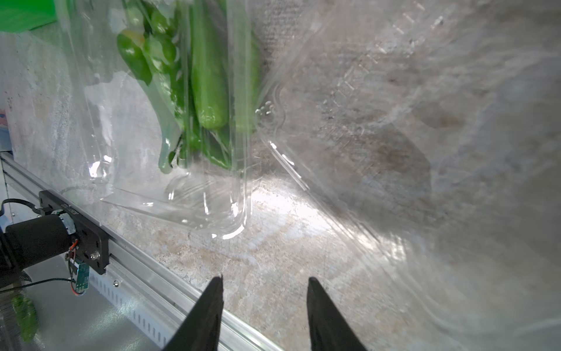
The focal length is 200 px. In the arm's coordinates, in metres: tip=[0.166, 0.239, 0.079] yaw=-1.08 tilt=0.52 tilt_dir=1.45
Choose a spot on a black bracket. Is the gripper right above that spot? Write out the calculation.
Black bracket: at (78, 223)
Where the gripper would land: (306, 229)
Error right in the image ≈ -0.359 m
Error up in the image ≈ -0.058 m (measured parallel to the ground, though from here the point appears above the landing spot)
Image right, in the arm's axes = (cos(yaw), sin(yaw)) = (cos(-1.08), sin(-1.08)) = (0.471, -0.882)
Image up, in the arm's axes = (-sin(yaw), cos(yaw)) = (0.882, 0.471)
Move = error right × image right + error up × image up = -0.359 × (0.471, -0.882) + (-0.058) × (0.882, 0.471) = (-0.220, 0.289) m
Goal = tip + move = (0.166, 0.239) + (-0.220, 0.289) = (-0.054, 0.528) m
Distance to move = √((-0.220)² + 0.289²) = 0.363 m
Lined up (within 0.02 m)? 0.363 ≥ 0.02, so no
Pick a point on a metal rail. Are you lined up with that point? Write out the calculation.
Metal rail: at (145, 267)
Where the gripper would land: (306, 229)
Error right in the image ≈ -0.217 m
Error up in the image ≈ -0.095 m
Image right, in the arm's axes = (cos(yaw), sin(yaw)) = (cos(-1.08), sin(-1.08)) = (0.471, -0.882)
Image up, in the arm's axes = (-sin(yaw), cos(yaw)) = (0.882, 0.471)
Move = error right × image right + error up × image up = -0.217 × (0.471, -0.882) + (-0.095) × (0.882, 0.471) = (-0.186, 0.147) m
Goal = tip + move = (0.166, 0.239) + (-0.186, 0.147) = (-0.020, 0.386) m
Distance to move = √((-0.186)² + 0.147²) = 0.237 m
Lined up (within 0.02 m)? 0.237 ≥ 0.02, so no
